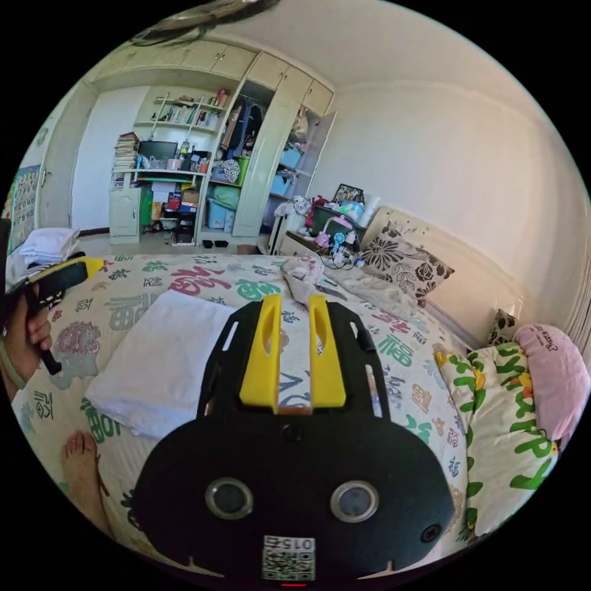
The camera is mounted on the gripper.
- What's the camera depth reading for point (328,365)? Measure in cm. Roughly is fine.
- 7 centimeters
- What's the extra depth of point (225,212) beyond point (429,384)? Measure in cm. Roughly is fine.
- 142 centimeters
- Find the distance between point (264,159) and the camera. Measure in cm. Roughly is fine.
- 156 centimeters
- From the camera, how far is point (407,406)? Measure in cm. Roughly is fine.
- 32 centimeters
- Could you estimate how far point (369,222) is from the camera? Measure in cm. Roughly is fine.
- 132 centimeters
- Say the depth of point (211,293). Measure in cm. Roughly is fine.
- 47 centimeters
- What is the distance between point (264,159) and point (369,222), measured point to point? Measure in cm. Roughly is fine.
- 137 centimeters
